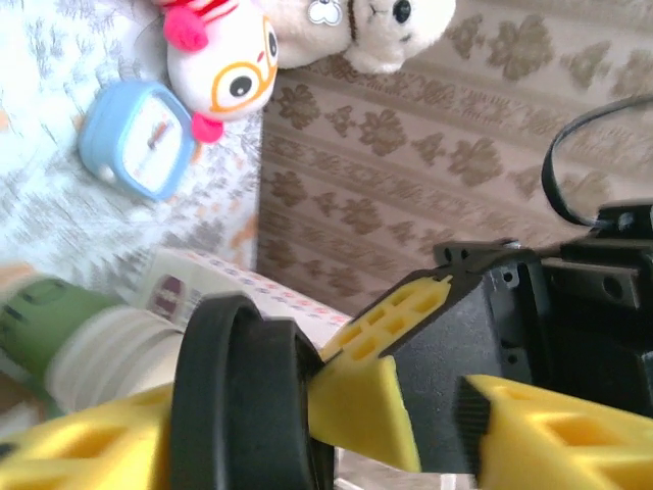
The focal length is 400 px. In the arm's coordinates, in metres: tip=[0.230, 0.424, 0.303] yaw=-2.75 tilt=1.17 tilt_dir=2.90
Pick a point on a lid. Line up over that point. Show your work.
Lid: at (240, 398)
Going straight down, the gripper lands at: (296, 376)
Gap right in the image ≈ -0.012 m
Gap up in the image ≈ 0.019 m, after correcting for the viewing angle (in raw pixels, the point is below the landing spot)
Image right, in the arm's axes = (cos(yaw), sin(yaw)) = (cos(-2.75), sin(-2.75)) = (-0.924, -0.382)
Image up, in the arm's axes = (-sin(yaw), cos(yaw)) = (0.382, -0.924)
Move = gap right × image right + gap up × image up = -0.012 × (-0.924, -0.382) + 0.019 × (0.382, -0.924) = (0.018, -0.013) m
Target = tip + move = (0.230, 0.424) + (0.018, -0.013) = (0.248, 0.411) m
Length of the move = √(0.018² + (-0.013)²) = 0.022 m
Already lined up (within 0.02 m)? 0.022 ≥ 0.02, so no
